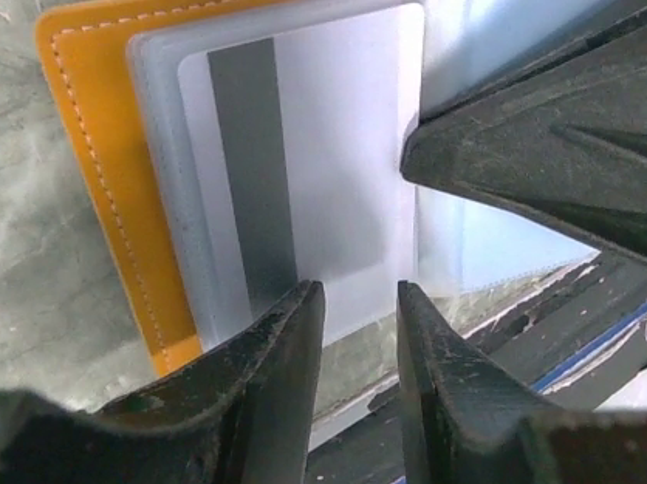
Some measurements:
In the photo, does the grey-silver credit card at pixel (327,155) appear to the left of the hand?
[A] Yes
[B] No
=> A
How far ahead of the fingertips, in the direction they point, is the grey-silver credit card at pixel (327,155)?
[A] 2.8 cm
[B] 1.5 cm
=> B
